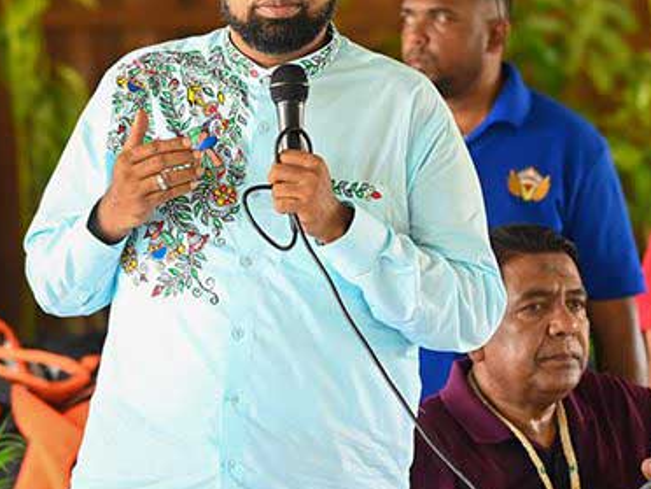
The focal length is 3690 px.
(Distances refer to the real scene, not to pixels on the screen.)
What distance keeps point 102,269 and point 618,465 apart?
4.21ft

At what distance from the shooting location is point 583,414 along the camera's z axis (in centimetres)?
546

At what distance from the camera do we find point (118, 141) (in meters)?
4.46

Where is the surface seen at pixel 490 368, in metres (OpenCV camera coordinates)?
(0.24, 0.18, 5.33)

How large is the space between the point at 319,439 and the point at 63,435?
2653 mm

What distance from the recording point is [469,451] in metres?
5.28

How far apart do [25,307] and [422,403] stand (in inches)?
351

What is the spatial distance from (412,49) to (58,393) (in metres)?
1.25

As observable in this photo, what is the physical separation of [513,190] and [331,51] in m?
1.89

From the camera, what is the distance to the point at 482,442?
17.3ft

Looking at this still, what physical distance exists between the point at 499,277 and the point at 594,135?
2057 millimetres

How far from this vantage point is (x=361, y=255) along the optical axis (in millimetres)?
4172

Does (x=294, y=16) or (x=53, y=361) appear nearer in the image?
(x=294, y=16)

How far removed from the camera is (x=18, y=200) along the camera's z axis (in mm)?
14727

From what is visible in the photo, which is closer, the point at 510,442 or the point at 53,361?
the point at 510,442

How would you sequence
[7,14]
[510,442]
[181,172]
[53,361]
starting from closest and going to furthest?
1. [181,172]
2. [510,442]
3. [53,361]
4. [7,14]

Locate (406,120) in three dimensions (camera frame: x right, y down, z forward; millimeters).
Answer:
(99, -151, 4485)

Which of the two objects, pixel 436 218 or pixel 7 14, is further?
pixel 7 14

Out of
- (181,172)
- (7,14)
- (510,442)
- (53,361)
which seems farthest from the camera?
(7,14)

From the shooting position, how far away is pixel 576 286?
540 centimetres

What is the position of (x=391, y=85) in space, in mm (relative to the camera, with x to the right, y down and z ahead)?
(80, -194, 4494)

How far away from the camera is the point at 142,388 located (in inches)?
176

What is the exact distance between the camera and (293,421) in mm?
4402
